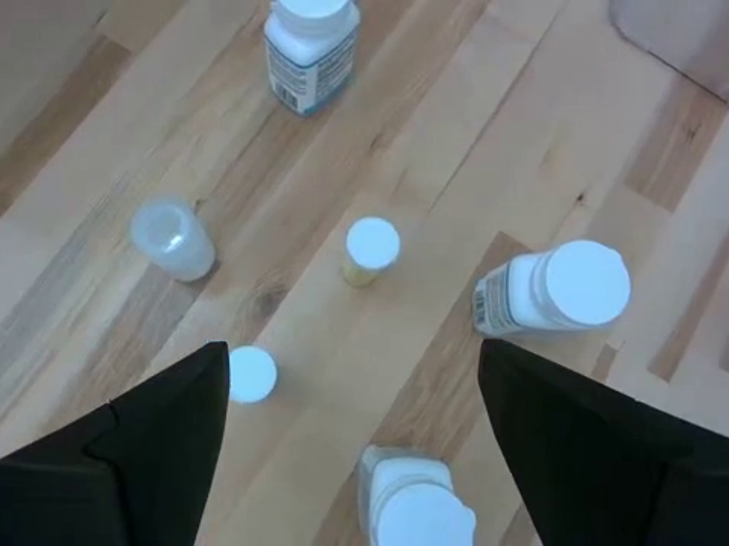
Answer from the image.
Question: If the small white cap at pixel x=252, y=376 tows the white bottle at pixel x=415, y=501 behind it, which way is the pair heading in the image, left or right? Answer in JSON.
Answer: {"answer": "left"}

Question: A tight bounding box around the small white cap at pixel x=252, y=376 must grow to also include the white bottle at pixel x=415, y=501. Which side edge has to be pushed outward, the left or right one? Answer in JSON.
Answer: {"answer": "right"}

